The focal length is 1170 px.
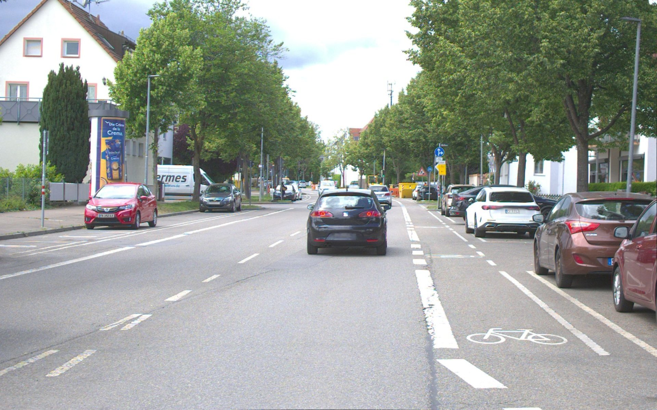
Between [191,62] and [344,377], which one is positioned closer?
[344,377]

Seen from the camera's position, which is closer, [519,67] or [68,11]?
[519,67]

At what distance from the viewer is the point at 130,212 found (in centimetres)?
3744

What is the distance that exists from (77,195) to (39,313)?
4073cm

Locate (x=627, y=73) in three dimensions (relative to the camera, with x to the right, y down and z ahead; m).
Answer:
(8.78, -3.69, 34.17)

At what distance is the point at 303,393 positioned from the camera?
8654mm

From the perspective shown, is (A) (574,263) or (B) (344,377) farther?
(A) (574,263)

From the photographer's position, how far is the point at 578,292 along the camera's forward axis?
17535mm

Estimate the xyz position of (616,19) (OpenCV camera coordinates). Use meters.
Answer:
(8.31, -5.15, 33.56)

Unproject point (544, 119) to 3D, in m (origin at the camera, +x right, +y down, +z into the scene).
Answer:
(9.14, -3.38, 49.18)

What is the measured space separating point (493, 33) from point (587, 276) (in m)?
17.7

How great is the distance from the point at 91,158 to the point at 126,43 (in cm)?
1242

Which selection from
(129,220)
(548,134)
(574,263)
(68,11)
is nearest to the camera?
(574,263)

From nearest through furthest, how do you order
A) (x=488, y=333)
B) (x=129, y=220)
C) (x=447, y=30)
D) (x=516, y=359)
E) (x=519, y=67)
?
(x=516, y=359) → (x=488, y=333) → (x=519, y=67) → (x=447, y=30) → (x=129, y=220)

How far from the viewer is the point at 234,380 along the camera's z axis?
30.5 feet

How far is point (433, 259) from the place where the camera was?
24.7m

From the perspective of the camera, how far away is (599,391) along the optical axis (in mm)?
8931

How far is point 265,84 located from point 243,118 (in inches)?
96.0

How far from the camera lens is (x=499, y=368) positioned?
10.1m

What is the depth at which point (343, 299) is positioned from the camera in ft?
52.6

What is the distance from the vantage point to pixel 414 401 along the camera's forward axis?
840cm

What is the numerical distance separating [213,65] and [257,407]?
49.4m

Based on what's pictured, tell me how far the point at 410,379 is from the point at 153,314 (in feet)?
17.5
